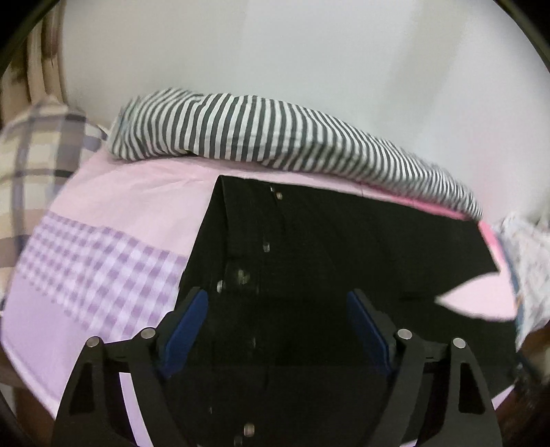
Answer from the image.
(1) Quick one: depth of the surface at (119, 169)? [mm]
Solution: 300 mm
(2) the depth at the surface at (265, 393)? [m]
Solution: 0.15 m
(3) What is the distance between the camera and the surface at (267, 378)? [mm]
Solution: 162 mm
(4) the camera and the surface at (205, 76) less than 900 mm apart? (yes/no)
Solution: yes
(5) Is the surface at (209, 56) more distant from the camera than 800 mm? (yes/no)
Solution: no
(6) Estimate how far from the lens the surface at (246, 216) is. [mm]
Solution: 271 mm
